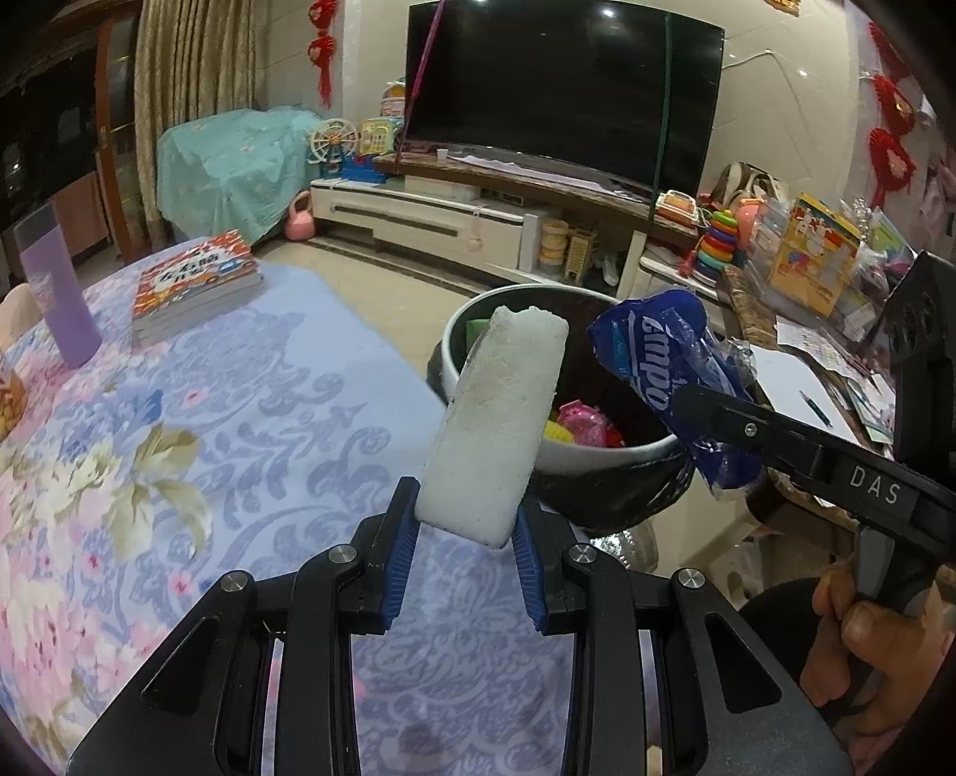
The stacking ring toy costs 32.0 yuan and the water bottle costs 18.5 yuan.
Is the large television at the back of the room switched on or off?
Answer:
Switched off
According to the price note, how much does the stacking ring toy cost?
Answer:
The stacking ring toy costs 32.0 yuan.
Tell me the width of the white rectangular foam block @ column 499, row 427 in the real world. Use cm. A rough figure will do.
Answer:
3
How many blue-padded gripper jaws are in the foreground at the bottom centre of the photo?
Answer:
Two jaws
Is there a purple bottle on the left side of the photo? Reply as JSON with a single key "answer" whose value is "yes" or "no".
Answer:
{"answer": "yes"}
